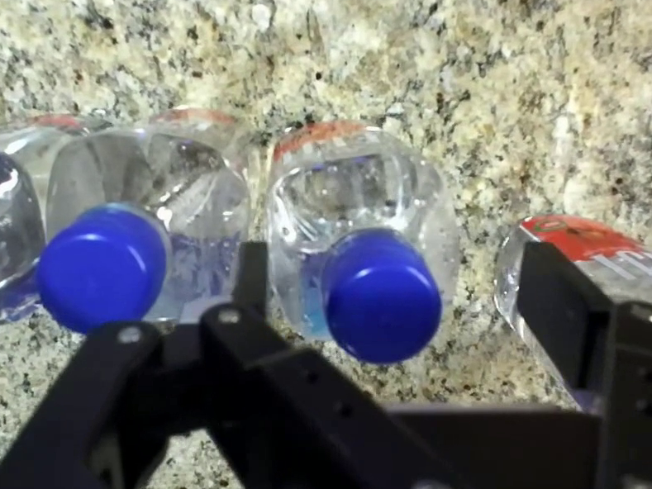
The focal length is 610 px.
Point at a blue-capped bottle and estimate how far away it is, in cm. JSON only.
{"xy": [147, 201], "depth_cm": 17.2}
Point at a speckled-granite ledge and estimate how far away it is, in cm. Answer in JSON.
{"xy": [577, 51], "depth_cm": 31.0}
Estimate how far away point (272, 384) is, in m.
0.09
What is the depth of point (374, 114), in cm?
31.7
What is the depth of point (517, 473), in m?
0.08
